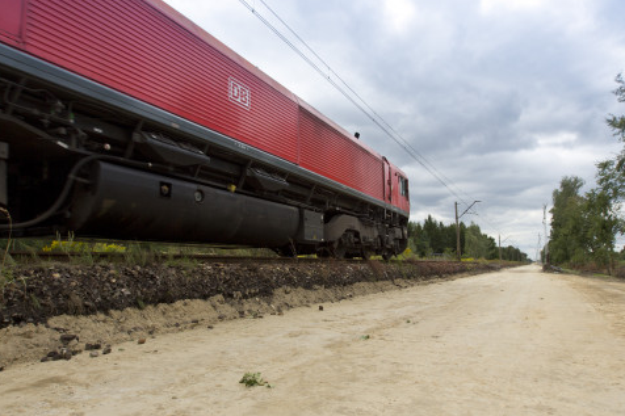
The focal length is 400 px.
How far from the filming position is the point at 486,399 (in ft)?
6.64

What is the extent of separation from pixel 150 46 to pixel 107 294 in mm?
3199

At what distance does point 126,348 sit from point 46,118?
2420mm

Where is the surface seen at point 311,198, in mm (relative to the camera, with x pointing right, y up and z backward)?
(2, 194, -9267)

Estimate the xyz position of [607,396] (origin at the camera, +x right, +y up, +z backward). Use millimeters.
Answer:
(1609, -1033, -2086)

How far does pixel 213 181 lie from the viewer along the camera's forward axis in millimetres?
6483

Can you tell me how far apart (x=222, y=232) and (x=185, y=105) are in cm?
194

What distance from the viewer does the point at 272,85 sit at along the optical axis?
777 cm

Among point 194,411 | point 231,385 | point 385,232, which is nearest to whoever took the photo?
point 194,411

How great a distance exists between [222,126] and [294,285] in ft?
8.88

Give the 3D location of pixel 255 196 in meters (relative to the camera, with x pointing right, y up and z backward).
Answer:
(-0.99, 0.19, -7.18)

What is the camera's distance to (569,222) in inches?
1576

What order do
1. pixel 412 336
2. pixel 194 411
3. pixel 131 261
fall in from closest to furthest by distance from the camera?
pixel 194 411 < pixel 412 336 < pixel 131 261

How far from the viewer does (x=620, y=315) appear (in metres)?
5.75

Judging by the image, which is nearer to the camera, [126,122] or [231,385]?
[231,385]

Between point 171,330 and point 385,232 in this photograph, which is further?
point 385,232

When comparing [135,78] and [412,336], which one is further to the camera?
[135,78]

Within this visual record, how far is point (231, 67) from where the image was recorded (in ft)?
21.8

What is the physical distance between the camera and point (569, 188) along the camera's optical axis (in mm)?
51533

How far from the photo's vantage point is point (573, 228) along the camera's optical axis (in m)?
38.3

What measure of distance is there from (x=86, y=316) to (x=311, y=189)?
5.94 meters

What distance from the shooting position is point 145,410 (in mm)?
1888

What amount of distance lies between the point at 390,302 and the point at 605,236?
29575 mm
